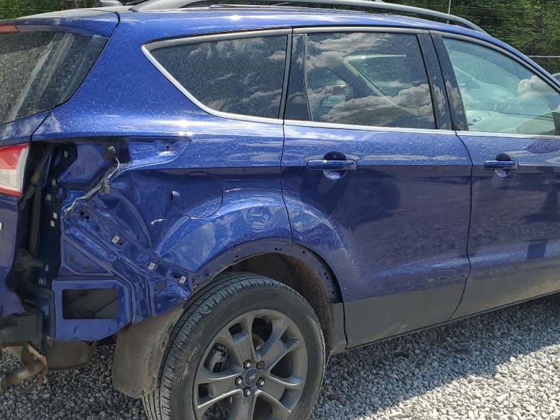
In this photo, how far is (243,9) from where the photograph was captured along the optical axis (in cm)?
332

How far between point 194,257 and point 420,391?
1.72 meters

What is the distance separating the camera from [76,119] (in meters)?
2.63

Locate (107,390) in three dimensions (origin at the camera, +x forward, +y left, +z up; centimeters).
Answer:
(377, 90, -94)

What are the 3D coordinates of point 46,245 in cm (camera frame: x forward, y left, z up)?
(269, 86, -13)

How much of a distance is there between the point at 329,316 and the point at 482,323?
1.95 m

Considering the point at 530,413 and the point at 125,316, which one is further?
the point at 530,413

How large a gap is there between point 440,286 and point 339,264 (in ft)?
2.35

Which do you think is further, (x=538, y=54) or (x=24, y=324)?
(x=538, y=54)

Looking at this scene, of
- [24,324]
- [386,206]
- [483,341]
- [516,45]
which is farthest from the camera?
[516,45]

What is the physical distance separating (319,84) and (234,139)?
1.98ft

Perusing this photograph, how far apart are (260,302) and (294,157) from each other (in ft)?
2.04

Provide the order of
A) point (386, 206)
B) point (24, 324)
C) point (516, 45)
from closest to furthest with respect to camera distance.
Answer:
point (24, 324)
point (386, 206)
point (516, 45)

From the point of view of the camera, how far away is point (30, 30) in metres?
3.08

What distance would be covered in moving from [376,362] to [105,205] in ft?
7.16

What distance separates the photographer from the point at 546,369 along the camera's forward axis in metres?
4.16

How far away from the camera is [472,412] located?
3641mm

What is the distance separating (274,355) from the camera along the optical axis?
10.1ft

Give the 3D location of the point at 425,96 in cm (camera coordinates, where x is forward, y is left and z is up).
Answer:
(372, -74, 57)

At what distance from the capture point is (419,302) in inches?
144

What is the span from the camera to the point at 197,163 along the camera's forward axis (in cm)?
280

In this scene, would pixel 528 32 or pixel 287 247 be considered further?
pixel 528 32

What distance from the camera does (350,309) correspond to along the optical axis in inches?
133
